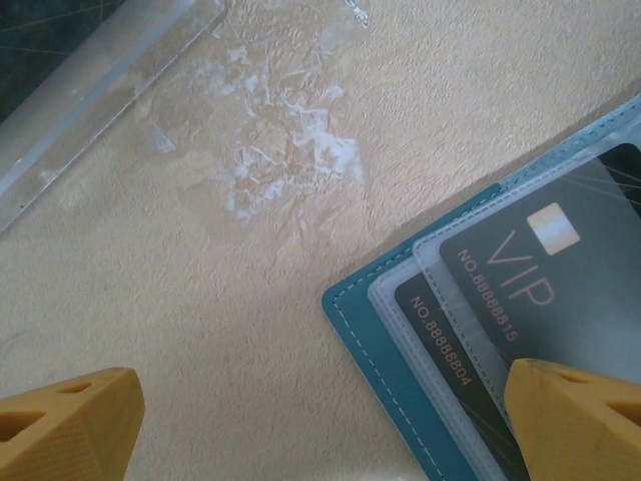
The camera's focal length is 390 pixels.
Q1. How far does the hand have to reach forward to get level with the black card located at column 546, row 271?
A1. 1.2 centimeters.

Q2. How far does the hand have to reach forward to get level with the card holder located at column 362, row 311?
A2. 1.5 centimeters.

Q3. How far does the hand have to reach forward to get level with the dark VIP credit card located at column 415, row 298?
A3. 1.2 centimeters.

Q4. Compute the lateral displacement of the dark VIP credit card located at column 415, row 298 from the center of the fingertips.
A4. Roughly 2.4 centimeters right for the dark VIP credit card located at column 415, row 298.

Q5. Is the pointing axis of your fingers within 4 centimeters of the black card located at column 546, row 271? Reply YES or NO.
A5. NO.

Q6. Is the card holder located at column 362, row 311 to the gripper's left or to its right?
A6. Confirmed: right.

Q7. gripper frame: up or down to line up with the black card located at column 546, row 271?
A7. To aim directly at the black card located at column 546, row 271, the end effector must shift, in its own frame, up.

